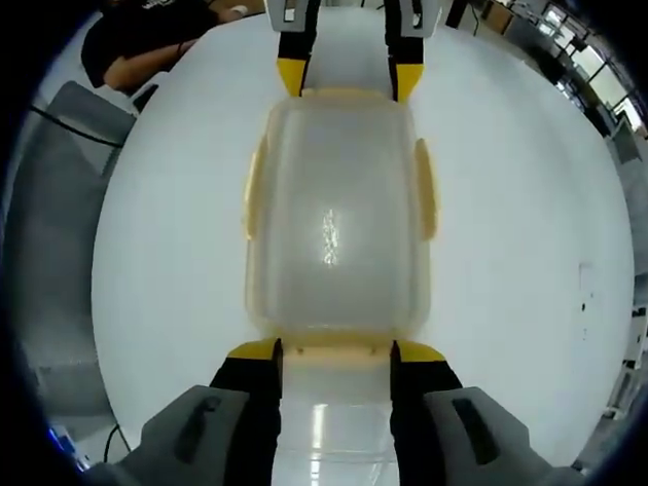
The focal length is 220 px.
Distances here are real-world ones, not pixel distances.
distance from the spot at pixel <304, 414> to the spot at pixel <243, 324> is roughly 0.074 m
The spot at pixel <436, 270> has a depth from the camera of 0.123 m.
The distance of the spot at pixel <376, 222> from the spot at pixel <348, 170> is about 0.040 m.
Taking depth into account, the spot at pixel <436, 270> and the spot at pixel <209, 257> are 0.149 m apart.
The estimated depth of the spot at pixel <376, 222> from the camera is 0.131 m.
